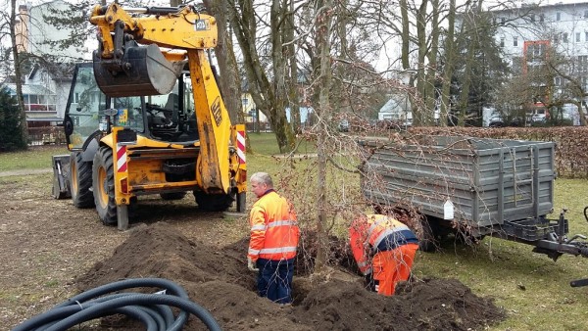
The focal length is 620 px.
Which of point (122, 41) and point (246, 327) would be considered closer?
point (246, 327)

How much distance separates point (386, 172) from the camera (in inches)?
321

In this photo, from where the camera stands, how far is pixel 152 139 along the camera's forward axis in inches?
400

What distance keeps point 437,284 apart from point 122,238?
16.7 ft

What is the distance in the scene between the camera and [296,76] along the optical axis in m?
9.66

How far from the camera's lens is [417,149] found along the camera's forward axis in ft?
19.8

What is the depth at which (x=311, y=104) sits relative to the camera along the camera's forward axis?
5.73m

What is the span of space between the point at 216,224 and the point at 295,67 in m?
3.37

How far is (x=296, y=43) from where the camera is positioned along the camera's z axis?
20.5 ft

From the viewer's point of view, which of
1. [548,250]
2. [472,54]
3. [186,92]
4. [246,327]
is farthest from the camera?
[472,54]

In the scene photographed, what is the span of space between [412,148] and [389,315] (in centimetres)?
230

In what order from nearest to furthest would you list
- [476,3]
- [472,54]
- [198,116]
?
[198,116] → [476,3] → [472,54]

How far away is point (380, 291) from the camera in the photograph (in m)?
6.05

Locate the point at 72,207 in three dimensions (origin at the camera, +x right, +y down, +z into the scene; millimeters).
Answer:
(-4427, 831, 12305)

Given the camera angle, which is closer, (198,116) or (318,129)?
(318,129)

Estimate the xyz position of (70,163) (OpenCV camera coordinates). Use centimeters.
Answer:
(-464, -5, 1277)

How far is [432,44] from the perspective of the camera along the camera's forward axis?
26.2 metres

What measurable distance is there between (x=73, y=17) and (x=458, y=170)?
1084 inches

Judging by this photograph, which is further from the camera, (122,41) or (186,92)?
(186,92)

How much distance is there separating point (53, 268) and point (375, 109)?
436cm

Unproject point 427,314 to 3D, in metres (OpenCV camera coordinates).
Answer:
(1.14, 1.27, 5.26)

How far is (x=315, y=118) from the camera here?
5.80 meters

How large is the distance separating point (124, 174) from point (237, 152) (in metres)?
1.89
